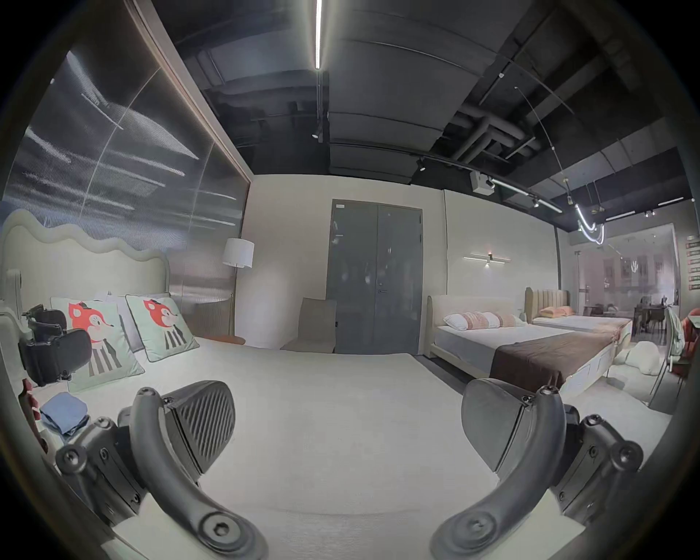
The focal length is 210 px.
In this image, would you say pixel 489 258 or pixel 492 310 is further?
pixel 489 258

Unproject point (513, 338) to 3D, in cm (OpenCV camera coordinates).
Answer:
(173.6, 60.6, 170.9)

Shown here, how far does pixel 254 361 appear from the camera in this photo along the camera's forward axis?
1.024 m

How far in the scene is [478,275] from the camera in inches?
122.81

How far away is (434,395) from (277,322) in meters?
2.479

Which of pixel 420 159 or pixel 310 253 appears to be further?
pixel 310 253

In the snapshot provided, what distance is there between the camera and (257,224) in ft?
9.493

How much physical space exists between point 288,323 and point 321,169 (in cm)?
245.3

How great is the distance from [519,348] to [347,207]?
282.3 cm

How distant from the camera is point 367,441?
47.0cm

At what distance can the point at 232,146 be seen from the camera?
2.055 m

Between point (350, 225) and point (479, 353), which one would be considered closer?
point (479, 353)

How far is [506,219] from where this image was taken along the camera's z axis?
127.86 inches

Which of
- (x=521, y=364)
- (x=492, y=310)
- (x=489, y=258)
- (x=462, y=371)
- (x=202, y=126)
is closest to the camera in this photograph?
(x=521, y=364)

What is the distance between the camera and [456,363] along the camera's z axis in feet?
6.868

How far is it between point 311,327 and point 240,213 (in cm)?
212.7

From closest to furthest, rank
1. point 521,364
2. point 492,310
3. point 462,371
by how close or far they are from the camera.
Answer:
point 521,364 → point 462,371 → point 492,310

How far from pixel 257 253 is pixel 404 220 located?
2301mm

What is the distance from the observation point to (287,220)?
9.643ft

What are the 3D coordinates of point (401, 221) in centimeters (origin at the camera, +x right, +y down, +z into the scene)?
(80.4, -92.6, 308.7)

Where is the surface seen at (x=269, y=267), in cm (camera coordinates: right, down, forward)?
(-117.0, -20.5, 285.6)

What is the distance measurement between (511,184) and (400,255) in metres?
2.234

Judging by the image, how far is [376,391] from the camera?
0.811 m
